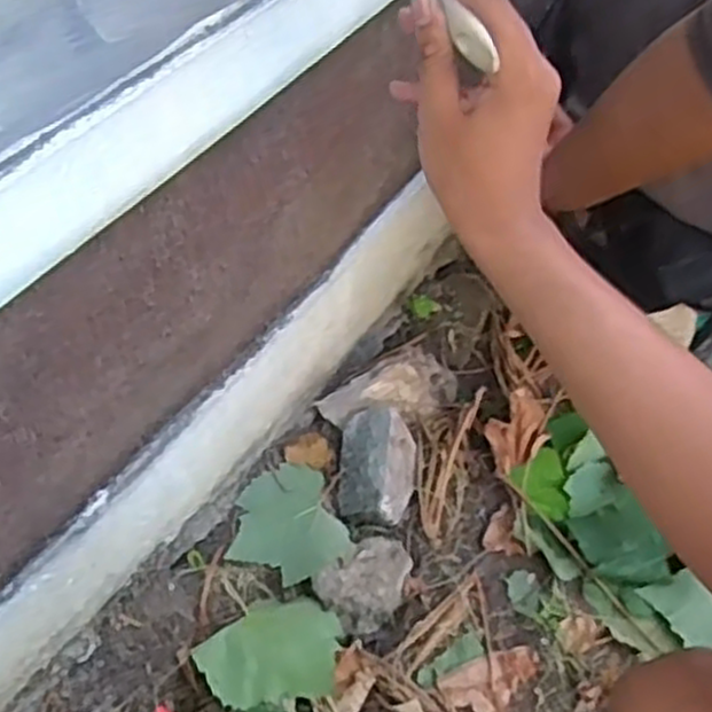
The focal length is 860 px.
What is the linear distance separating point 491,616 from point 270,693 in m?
0.264

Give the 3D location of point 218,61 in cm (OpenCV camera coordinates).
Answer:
(-9.0, -19.3, 55.0)

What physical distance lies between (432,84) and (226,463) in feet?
1.841

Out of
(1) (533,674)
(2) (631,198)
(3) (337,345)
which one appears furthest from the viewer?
(3) (337,345)

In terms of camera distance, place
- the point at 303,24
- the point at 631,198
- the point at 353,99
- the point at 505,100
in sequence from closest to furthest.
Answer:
the point at 505,100, the point at 303,24, the point at 353,99, the point at 631,198

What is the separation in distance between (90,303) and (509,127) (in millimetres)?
319

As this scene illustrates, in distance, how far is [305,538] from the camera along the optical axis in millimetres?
938

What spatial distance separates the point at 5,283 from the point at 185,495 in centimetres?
41.3

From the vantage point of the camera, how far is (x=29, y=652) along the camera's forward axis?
0.754m

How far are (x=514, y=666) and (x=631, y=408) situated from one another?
1.846ft

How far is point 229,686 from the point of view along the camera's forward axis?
2.729 ft

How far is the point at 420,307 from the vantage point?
1.137m

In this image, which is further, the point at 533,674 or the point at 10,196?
the point at 533,674

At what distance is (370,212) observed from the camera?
91.8 cm

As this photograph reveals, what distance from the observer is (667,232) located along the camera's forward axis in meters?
0.833

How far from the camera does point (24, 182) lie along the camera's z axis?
0.464 m

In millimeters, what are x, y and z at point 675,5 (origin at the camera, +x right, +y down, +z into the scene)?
(283, -311, 752)

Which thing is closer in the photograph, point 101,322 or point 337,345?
point 101,322

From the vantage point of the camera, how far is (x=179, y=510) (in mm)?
866

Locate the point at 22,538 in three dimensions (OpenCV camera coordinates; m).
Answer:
(-0.270, 0.147, 0.693)

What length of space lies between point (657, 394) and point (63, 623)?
1.875 ft

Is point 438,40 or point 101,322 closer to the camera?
point 438,40

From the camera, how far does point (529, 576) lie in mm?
996
